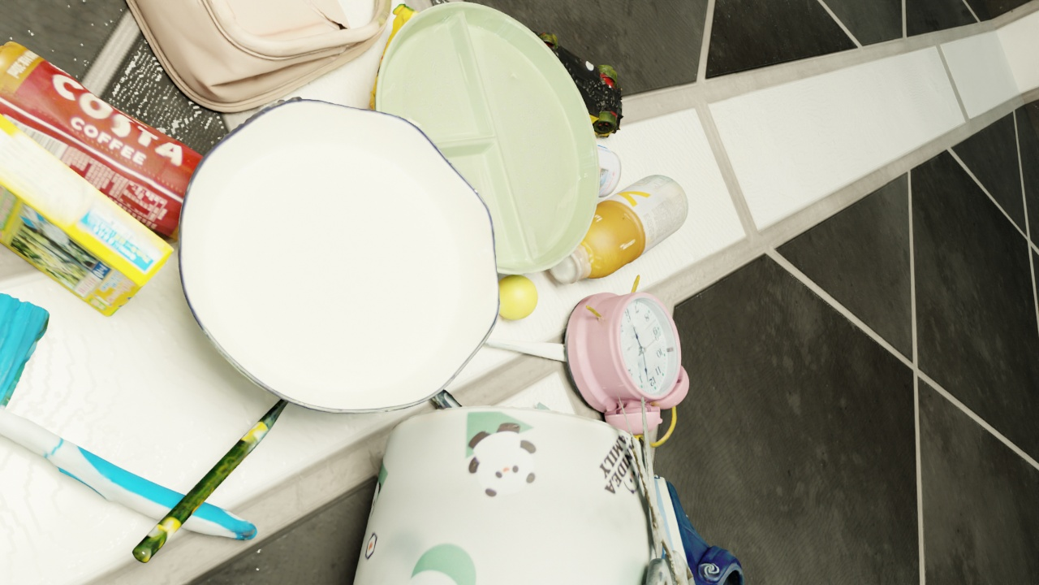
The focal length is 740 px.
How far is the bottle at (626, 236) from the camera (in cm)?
74.5
